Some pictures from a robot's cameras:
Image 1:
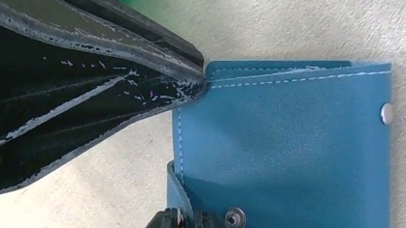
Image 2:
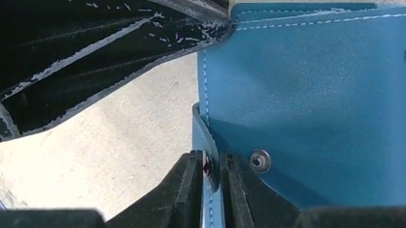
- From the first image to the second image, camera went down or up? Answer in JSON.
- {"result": "down"}
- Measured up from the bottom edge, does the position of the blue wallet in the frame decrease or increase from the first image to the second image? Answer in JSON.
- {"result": "increase"}
